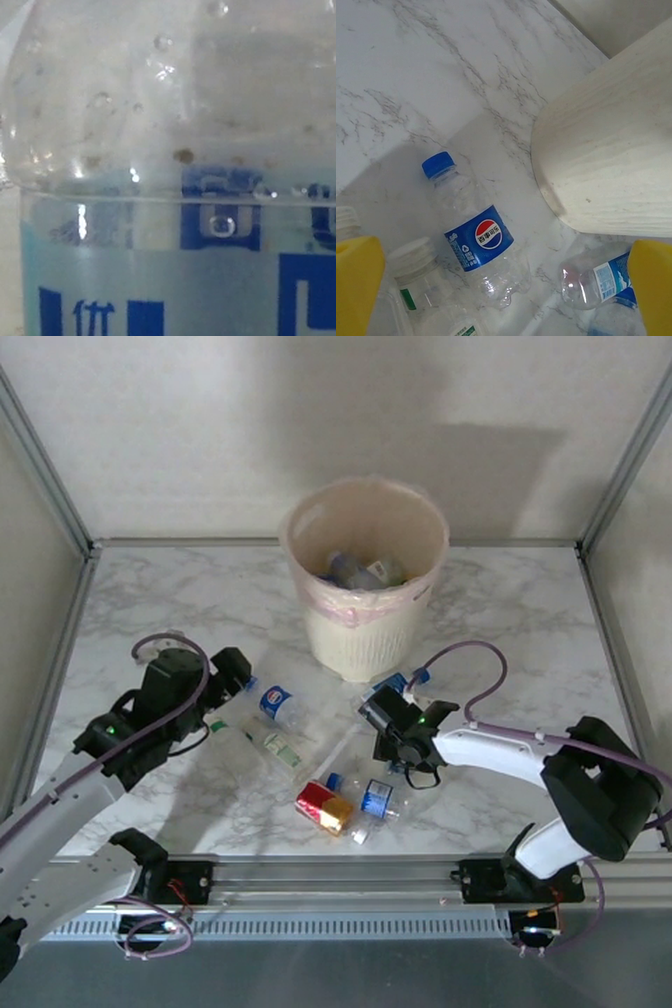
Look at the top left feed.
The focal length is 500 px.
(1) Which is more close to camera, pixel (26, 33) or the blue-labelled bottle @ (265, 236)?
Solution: the blue-labelled bottle @ (265, 236)
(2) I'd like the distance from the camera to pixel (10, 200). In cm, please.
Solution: 11.6 centimeters
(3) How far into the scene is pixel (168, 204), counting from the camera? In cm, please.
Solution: 5.6 centimeters
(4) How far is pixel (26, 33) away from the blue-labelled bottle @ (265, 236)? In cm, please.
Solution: 7.4 centimeters
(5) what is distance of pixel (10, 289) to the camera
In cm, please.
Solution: 11.9 centimeters
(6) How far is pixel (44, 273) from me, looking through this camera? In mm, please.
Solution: 60 millimeters
